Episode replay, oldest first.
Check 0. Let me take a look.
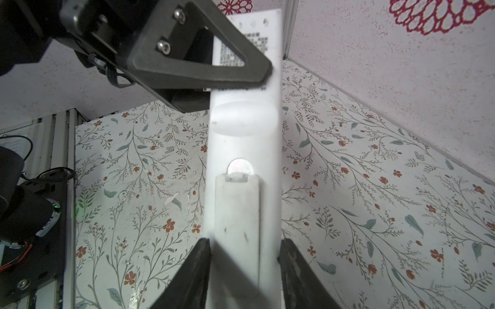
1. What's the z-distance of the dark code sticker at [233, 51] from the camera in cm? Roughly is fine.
11
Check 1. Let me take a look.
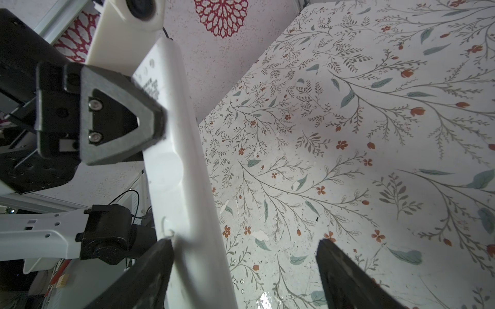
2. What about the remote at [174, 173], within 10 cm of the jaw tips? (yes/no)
Yes
